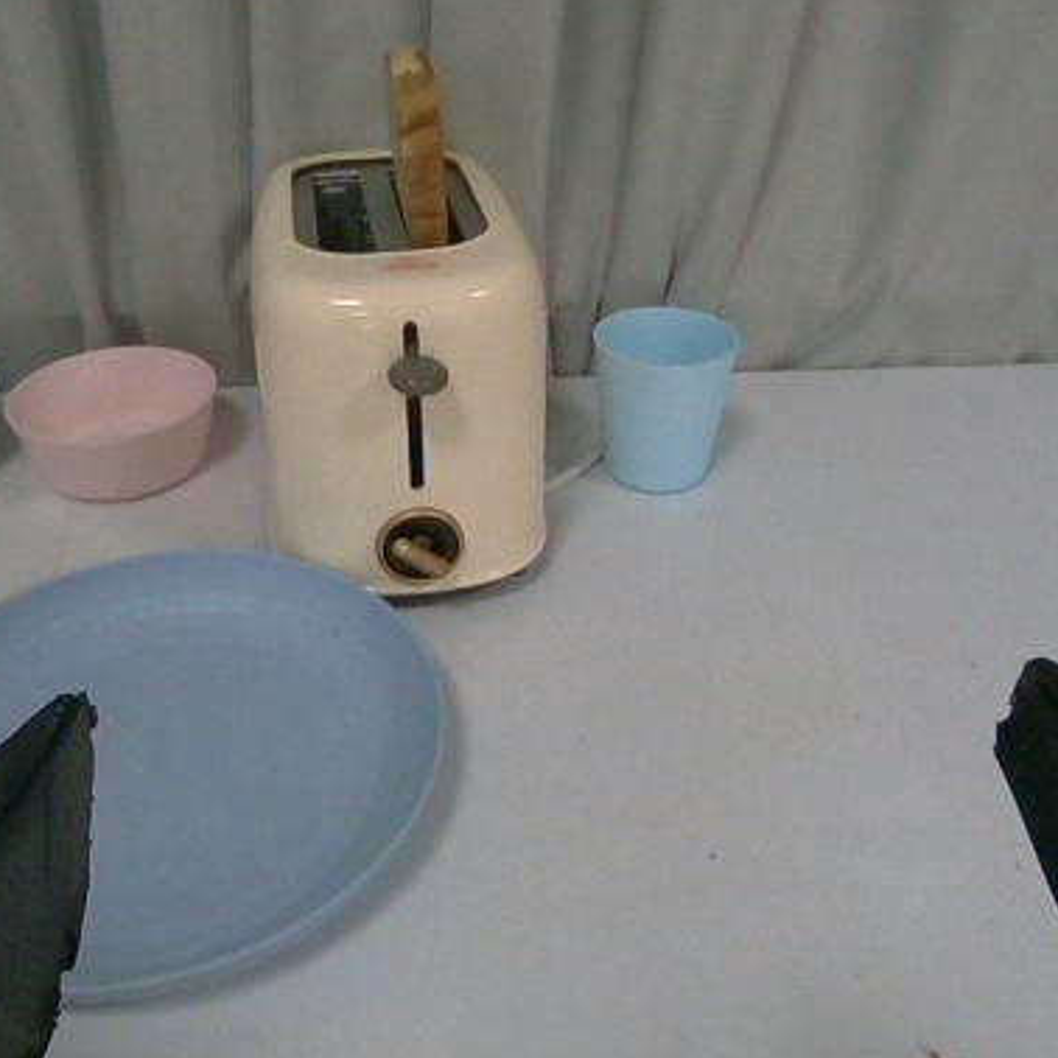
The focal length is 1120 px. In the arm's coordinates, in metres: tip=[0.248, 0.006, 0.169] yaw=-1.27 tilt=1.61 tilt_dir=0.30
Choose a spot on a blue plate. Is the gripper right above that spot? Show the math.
Blue plate: pixel (264, 695)
Spot straight below the gripper: below the picture
Offset right in the picture ≈ -0.079 m
Offset up in the picture ≈ 0.293 m
Picture right, in the arm's axes = (cos(yaw), sin(yaw)) = (cos(-1.27), sin(-1.27)) = (0.296, -0.955)
Picture up, in the arm's axes = (-sin(yaw), cos(yaw)) = (0.955, 0.296)
Move = offset right · picture right + offset up · picture up = -0.079 · (0.296, -0.955) + 0.293 · (0.955, 0.296) = (0.256, 0.162) m
Goal = tip + move = (0.248, 0.006) + (0.256, 0.162) = (0.504, 0.168) m
Length of the move = √(0.256² + 0.162²) = 0.303 m
Lined up (within 0.02 m)? 0.303 ≥ 0.02, so no
